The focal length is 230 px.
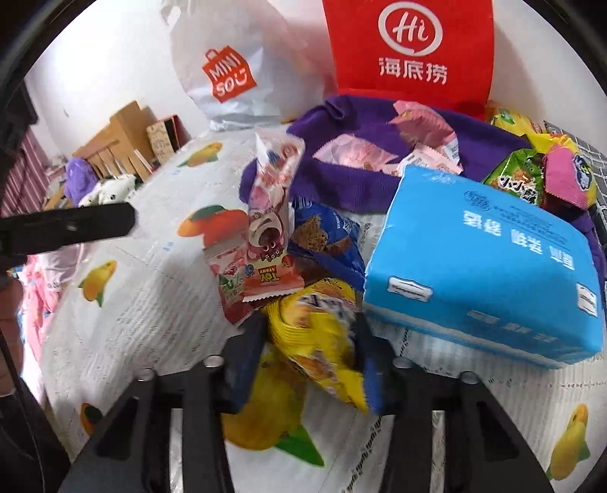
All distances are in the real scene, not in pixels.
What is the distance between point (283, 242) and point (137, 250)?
199 mm

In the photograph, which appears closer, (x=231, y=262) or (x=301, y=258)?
(x=301, y=258)

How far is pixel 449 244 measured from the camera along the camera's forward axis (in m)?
0.09

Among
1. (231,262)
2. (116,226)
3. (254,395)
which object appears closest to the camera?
(116,226)

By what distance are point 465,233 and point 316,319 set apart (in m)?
0.08

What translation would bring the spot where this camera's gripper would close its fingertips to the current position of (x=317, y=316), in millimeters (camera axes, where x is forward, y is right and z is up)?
(-31, 3, 11)

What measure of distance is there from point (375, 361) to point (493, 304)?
0.05 m

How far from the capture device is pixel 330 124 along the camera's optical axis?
25.6 centimetres

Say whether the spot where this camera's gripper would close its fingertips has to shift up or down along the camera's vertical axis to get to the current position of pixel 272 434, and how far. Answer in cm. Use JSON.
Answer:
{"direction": "down", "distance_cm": 6.1}

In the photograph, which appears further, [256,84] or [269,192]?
[256,84]

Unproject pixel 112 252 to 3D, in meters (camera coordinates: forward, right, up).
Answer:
(0.224, -0.253, 0.007)

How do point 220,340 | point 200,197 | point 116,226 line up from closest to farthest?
point 116,226 → point 220,340 → point 200,197

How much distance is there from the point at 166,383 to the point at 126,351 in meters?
0.13

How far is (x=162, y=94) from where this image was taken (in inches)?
19.96

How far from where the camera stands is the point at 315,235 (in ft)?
0.44

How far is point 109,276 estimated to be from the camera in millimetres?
200

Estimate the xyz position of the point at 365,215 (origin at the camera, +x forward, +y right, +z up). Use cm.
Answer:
(18.3, 4.6, 3.5)

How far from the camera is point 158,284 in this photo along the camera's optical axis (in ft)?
0.58

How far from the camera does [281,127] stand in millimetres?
322

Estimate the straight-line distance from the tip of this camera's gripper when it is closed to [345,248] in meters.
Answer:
0.05

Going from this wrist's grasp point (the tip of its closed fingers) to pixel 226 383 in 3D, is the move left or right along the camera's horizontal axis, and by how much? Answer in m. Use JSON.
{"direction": "left", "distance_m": 0.030}

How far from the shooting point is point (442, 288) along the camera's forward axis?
81 mm

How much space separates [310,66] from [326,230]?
1.007ft

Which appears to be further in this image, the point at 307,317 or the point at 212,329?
the point at 212,329

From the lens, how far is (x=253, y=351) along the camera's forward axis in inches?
3.44

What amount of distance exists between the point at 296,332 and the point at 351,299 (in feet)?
0.12

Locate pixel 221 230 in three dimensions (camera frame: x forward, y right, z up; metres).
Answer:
(0.201, -0.079, 0.025)
